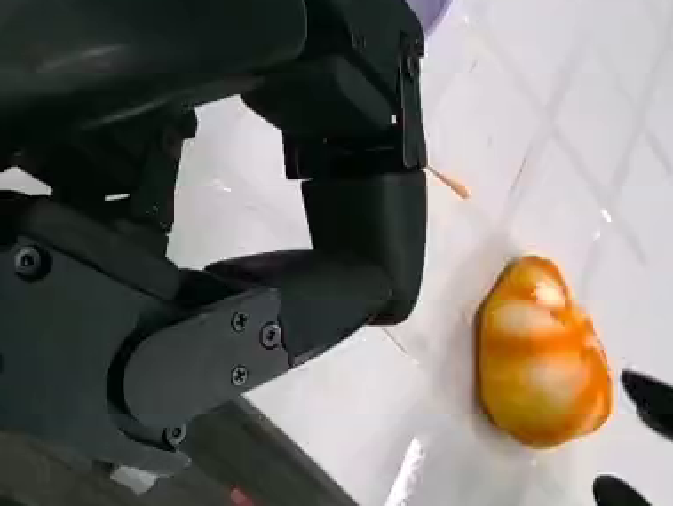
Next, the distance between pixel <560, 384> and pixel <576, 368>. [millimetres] About 12 millimeters.
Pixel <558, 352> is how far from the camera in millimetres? About 355 millimeters.
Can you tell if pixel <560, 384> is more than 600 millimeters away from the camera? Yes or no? No.
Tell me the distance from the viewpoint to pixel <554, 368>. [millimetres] About 353 millimeters.
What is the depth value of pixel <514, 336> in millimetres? About 362 millimeters.
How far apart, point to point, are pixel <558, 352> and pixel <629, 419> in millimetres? About 175 millimeters.
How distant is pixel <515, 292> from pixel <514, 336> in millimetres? About 25 millimeters.
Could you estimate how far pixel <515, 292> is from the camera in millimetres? About 372 millimeters.
